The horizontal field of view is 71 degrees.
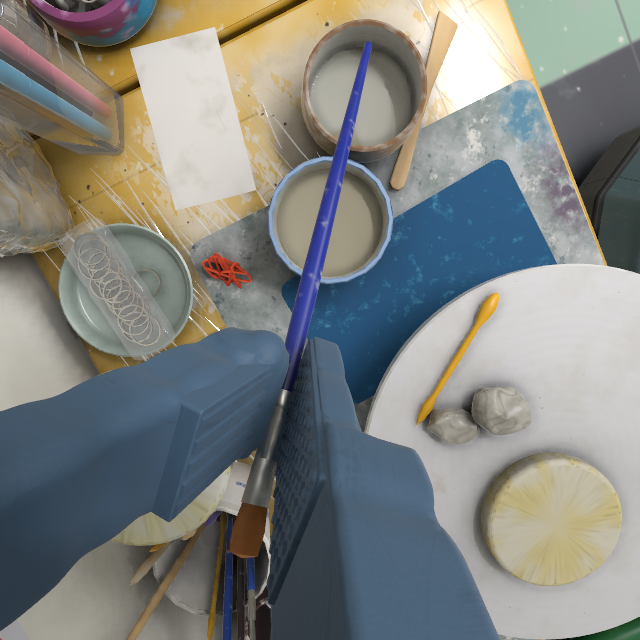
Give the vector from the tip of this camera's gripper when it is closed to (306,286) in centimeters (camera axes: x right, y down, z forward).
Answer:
(0.5, -3.0, 0.1)

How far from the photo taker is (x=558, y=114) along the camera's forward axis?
845 mm

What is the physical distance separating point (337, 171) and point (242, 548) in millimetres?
126

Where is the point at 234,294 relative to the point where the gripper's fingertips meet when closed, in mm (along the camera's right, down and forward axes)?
(-60, -40, 217)

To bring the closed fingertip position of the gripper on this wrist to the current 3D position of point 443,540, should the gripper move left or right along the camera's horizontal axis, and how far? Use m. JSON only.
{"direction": "right", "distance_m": 0.028}

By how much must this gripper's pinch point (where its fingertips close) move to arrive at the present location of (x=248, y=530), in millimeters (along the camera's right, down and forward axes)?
(-10, 36, -26)

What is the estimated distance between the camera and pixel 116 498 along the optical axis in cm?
7.8

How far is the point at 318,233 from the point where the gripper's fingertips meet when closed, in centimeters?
5.0

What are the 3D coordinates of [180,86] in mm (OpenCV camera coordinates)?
(-106, -177, 339)

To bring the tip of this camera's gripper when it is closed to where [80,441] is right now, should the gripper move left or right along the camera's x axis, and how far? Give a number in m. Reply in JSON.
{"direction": "left", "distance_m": 0.026}

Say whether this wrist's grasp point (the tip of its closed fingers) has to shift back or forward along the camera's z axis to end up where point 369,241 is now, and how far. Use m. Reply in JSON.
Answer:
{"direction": "forward", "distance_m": 0.178}

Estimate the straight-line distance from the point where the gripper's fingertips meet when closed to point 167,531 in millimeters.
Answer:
162

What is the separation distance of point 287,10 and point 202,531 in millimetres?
408

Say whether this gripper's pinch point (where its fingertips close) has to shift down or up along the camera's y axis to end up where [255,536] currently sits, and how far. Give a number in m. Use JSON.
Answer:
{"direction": "down", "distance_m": 0.038}

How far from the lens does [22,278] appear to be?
0.341 m

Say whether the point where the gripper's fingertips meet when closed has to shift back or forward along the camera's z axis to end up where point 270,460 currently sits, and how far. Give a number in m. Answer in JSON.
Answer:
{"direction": "back", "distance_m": 0.019}

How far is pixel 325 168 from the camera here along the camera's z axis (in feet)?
1.026

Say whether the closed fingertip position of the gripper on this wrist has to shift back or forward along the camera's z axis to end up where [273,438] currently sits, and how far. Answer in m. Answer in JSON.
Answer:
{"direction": "back", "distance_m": 0.018}

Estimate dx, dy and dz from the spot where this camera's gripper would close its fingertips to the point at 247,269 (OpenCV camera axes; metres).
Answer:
(-0.049, -0.059, 0.214)

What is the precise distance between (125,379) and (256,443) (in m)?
0.051
